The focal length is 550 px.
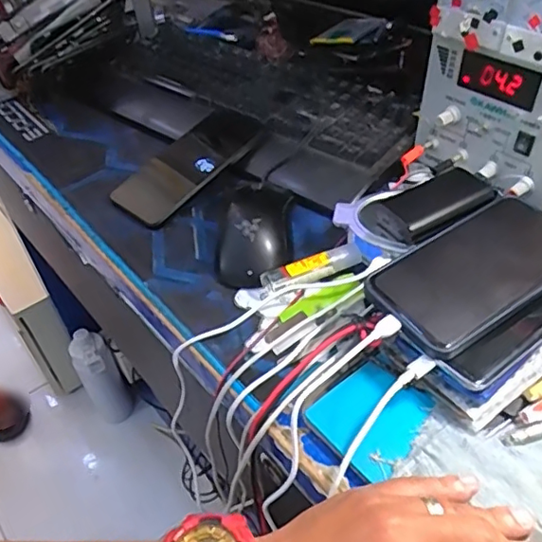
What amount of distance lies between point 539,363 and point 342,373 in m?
0.133

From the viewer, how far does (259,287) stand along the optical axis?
1.546ft

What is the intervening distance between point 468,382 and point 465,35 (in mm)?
289

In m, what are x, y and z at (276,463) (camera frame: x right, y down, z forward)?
(0.004, 0.145, 0.417)

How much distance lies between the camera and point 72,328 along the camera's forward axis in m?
1.164

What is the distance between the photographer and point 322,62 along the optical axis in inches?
33.36

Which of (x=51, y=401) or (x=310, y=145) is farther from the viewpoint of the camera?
(x=51, y=401)

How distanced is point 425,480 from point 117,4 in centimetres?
73.4

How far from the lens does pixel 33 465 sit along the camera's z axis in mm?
1363

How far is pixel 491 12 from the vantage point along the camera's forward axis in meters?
0.434

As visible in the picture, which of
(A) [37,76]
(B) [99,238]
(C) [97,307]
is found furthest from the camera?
(C) [97,307]

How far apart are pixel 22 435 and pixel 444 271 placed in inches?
50.13

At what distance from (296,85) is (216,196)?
0.639 ft

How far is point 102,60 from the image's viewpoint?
77.9cm

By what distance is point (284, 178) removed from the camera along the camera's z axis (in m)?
0.562

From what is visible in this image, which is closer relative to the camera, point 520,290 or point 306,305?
point 520,290

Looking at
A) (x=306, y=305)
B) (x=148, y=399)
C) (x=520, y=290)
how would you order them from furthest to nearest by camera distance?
(x=148, y=399), (x=306, y=305), (x=520, y=290)

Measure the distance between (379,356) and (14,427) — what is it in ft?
3.999

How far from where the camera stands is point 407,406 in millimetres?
373

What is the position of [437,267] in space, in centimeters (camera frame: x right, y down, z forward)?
(12.0, -0.2, 40.2)

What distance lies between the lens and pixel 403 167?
533 mm

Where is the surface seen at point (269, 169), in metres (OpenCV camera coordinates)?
(-0.001, -0.105, 0.571)

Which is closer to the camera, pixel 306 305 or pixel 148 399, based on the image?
pixel 306 305
